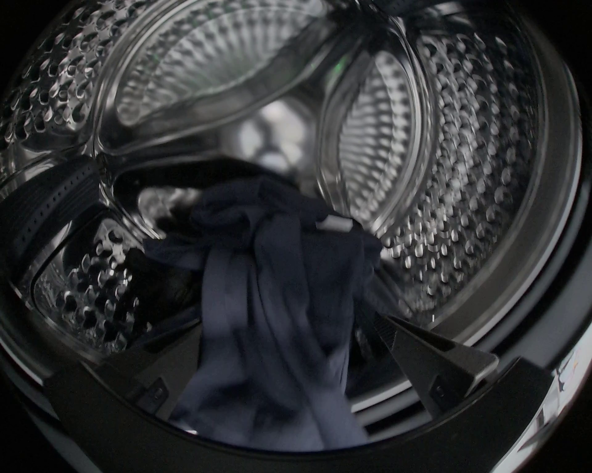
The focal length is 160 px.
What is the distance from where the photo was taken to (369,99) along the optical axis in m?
0.146

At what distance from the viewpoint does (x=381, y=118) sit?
169 millimetres

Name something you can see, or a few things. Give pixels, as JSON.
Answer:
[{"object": "drum", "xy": [481, 154]}]

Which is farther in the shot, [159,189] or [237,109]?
[159,189]

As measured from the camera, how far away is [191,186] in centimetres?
16.7

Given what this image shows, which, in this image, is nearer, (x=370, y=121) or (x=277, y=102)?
(x=277, y=102)

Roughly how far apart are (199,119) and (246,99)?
0.163 feet

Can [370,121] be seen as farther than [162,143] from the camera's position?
Yes

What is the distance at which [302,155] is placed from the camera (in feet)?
0.528

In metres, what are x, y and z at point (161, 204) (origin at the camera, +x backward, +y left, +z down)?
(-0.178, 0.186, -0.045)

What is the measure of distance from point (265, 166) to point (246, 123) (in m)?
0.048

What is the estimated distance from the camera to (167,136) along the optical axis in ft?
0.401

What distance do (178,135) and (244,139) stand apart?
0.237ft

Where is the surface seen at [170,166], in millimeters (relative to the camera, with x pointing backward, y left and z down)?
(-145, 144, -80)

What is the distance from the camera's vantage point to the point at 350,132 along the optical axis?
0.164 metres

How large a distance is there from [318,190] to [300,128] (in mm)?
77

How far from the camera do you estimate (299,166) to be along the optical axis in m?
0.168

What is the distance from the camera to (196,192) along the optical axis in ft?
0.565
